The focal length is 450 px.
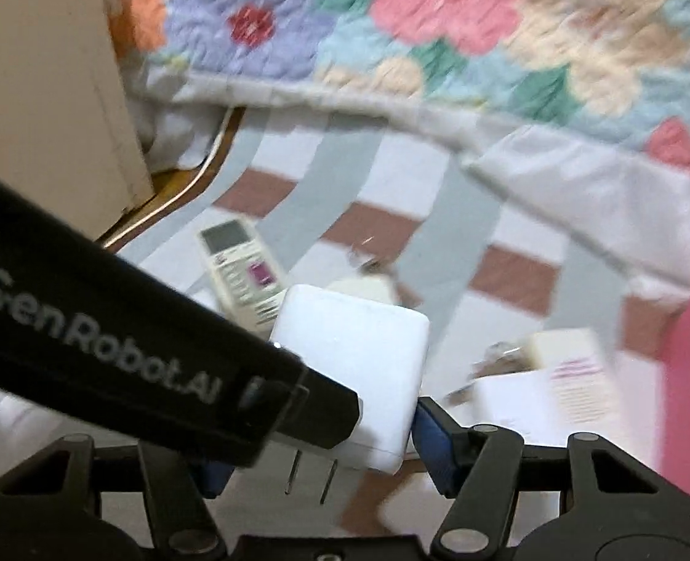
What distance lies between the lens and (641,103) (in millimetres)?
297

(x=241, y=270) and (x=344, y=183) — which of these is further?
(x=344, y=183)

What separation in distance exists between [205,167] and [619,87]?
426 millimetres

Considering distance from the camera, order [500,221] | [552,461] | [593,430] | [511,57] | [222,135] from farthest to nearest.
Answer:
[222,135] > [500,221] > [511,57] > [593,430] > [552,461]

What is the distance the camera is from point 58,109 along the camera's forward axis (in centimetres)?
32.7

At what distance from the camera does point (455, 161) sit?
428 mm

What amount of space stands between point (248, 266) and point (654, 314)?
13.55 inches

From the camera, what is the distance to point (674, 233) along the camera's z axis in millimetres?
315

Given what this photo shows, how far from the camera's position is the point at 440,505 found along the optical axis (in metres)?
0.222

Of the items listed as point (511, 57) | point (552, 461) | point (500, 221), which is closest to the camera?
point (552, 461)

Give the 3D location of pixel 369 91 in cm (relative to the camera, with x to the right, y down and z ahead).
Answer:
(2.4, -17.9, 40.8)

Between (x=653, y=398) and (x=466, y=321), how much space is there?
0.157 meters

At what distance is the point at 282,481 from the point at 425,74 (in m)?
0.357

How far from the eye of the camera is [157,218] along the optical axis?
434 mm

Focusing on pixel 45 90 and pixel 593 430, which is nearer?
pixel 593 430

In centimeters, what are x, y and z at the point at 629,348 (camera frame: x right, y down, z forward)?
(22.2, 5.0, 30.4)

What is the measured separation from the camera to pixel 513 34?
1.128 ft

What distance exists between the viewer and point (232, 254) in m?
0.360

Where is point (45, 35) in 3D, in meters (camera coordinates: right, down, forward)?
(-0.247, -0.211, 0.282)

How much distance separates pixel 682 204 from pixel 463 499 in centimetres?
36.7

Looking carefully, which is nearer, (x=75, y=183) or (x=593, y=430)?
(x=593, y=430)

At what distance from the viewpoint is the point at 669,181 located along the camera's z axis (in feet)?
1.001

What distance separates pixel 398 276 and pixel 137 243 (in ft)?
0.804
